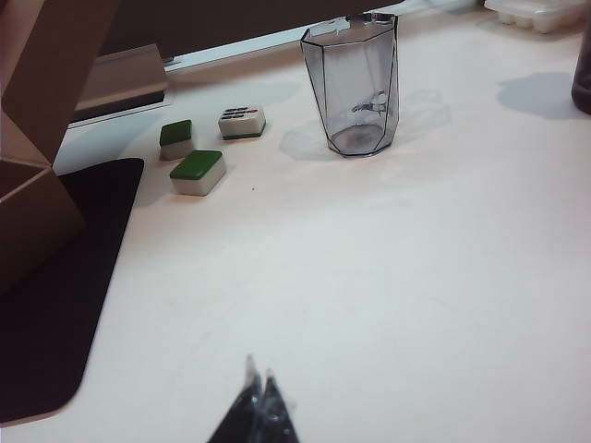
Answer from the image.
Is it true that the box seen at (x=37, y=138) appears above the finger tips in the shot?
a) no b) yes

b) yes

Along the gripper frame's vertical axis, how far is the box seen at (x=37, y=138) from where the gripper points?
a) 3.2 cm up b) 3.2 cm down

b) 3.2 cm down

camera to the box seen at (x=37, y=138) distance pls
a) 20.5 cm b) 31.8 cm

b) 31.8 cm

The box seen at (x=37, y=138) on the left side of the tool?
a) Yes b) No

a) Yes

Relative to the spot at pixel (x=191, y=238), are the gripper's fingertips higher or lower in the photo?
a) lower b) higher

a) lower

